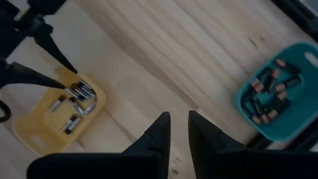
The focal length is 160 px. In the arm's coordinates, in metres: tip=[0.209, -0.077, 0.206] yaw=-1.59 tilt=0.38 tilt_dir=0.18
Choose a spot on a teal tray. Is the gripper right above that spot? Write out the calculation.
Teal tray: at (278, 92)
Going straight down, the gripper lands at: (174, 100)
Offset right in the image ≈ 0.197 m
Offset up in the image ≈ 0.016 m
Image right, in the arm's axes = (cos(yaw), sin(yaw)) = (cos(-1.59), sin(-1.59)) = (-0.019, -1.000)
Image up, in the arm's axes = (-sin(yaw), cos(yaw)) = (1.000, -0.019)
Move = offset right × image right + offset up × image up = 0.197 × (-0.019, -1.000) + 0.016 × (1.000, -0.019) = (0.012, -0.197) m
Target = tip + move = (0.209, -0.077) + (0.012, -0.197) = (0.221, -0.274) m
Distance to move = √(0.012² + (-0.197)²) = 0.197 m
Lined up (within 0.02 m)? 0.197 ≥ 0.02, so no
